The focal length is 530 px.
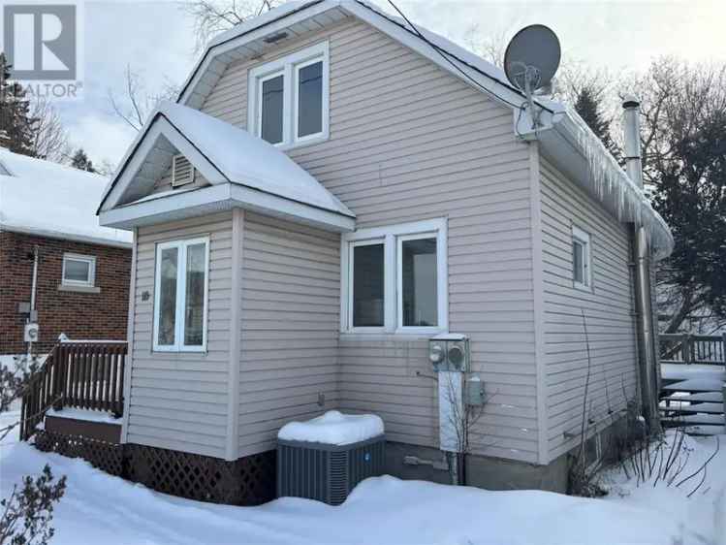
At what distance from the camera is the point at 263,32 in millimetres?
8045

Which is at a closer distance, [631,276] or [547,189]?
[547,189]

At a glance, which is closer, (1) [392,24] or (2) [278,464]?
(2) [278,464]

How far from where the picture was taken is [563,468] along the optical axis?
608 cm

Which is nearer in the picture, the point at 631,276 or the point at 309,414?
the point at 309,414

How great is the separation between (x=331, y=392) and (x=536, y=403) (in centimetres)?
263

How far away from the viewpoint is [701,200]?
67.4ft

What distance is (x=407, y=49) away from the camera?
23.0ft

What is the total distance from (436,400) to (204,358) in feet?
8.87

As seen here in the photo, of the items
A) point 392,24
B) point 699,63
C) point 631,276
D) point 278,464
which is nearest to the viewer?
point 278,464

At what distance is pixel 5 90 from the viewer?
29.1m

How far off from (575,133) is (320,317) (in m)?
3.69

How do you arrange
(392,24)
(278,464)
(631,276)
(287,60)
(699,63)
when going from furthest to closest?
1. (699,63)
2. (631,276)
3. (287,60)
4. (392,24)
5. (278,464)

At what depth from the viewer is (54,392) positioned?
8.04 meters

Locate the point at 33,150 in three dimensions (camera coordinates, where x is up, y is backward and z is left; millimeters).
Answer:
(6620, -28982, 17934)

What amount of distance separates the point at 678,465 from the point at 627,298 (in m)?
3.73

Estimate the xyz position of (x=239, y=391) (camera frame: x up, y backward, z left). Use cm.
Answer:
(-127, -571, 132)

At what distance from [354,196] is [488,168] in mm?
1904

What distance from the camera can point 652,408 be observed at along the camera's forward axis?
9552 mm

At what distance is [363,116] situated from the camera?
288 inches

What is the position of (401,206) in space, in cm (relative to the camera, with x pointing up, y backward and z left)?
(84, -677, -49)

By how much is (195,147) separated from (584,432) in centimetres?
581

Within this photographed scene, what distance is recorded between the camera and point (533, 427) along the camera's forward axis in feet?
18.1
